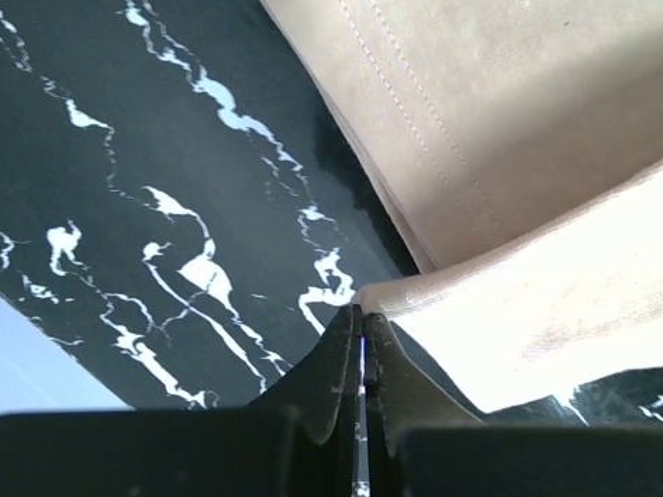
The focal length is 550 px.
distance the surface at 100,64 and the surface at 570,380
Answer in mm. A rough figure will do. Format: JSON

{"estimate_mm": 182}

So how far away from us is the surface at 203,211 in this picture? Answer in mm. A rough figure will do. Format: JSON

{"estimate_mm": 175}

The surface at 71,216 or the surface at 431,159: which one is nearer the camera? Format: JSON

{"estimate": "surface at 431,159"}

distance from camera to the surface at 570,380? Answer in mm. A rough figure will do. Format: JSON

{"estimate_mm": 192}

